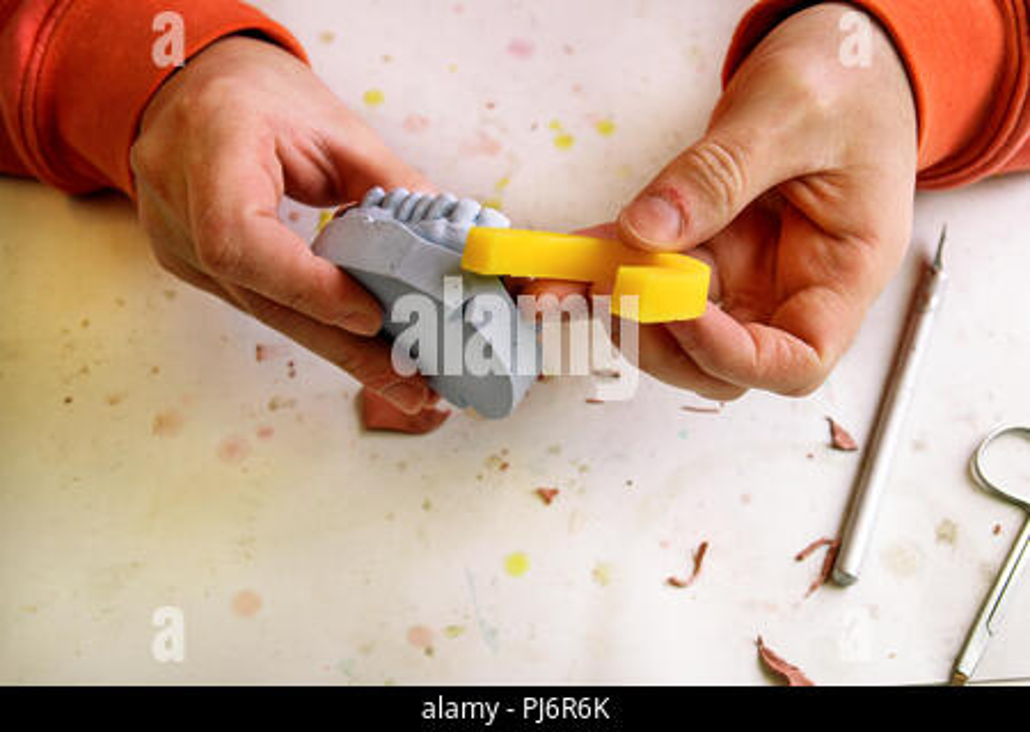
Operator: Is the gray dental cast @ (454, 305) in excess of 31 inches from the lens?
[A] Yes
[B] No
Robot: [B] No
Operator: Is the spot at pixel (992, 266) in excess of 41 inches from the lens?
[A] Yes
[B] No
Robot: [B] No
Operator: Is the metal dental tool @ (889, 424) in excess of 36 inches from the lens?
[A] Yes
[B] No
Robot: [B] No
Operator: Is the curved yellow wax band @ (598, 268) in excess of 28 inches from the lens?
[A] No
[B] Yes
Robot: [A] No
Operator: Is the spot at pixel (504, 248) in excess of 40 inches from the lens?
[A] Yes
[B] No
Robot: [B] No
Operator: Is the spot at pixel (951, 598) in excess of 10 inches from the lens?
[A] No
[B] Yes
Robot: [B] Yes
